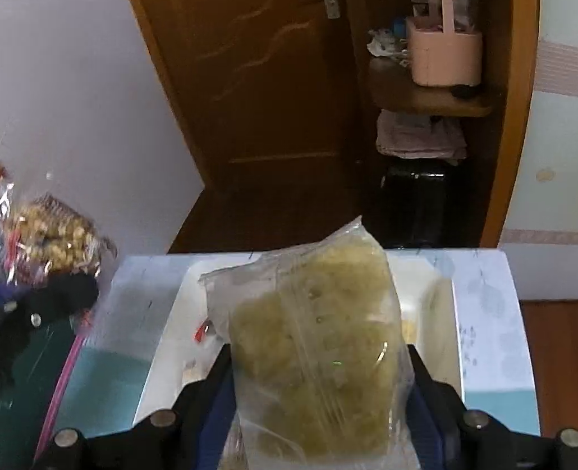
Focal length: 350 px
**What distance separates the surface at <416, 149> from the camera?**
96.1 centimetres

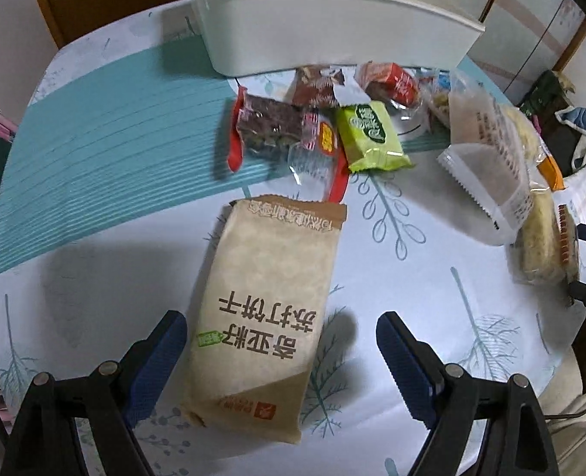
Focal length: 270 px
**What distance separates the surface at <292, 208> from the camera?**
13.5 centimetres

